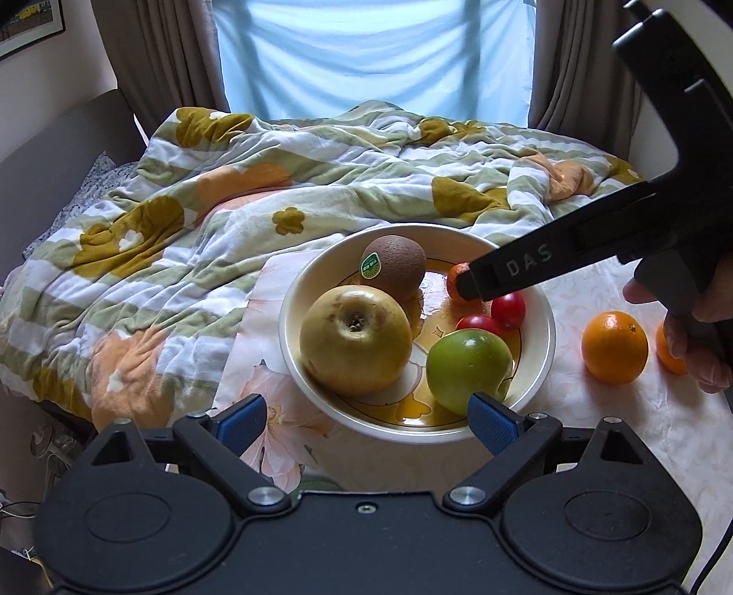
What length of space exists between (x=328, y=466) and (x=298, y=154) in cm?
74.6

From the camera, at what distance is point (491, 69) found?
106.1cm

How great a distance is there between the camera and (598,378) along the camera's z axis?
213 millimetres

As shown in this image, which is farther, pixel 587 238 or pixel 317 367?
pixel 317 367

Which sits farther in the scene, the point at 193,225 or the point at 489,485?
the point at 193,225

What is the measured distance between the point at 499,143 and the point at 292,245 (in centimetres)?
69.1

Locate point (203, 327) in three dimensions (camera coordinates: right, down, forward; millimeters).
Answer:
(-272, 13, 523)

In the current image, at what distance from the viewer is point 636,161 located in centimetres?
93.0

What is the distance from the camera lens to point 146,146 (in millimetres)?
1134

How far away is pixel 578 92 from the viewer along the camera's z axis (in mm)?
909

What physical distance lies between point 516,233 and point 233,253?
513mm

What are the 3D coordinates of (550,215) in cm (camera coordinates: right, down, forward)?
(38.1, -21.7, 61.4)

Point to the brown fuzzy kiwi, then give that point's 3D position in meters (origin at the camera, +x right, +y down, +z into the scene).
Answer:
(393,265), at (0.020, -0.040, 0.251)

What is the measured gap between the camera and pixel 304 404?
22.9cm

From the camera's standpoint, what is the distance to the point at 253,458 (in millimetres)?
205

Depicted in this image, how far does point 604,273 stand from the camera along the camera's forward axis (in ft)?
0.961

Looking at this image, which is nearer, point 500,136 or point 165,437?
point 165,437

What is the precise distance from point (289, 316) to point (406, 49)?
4.417 feet
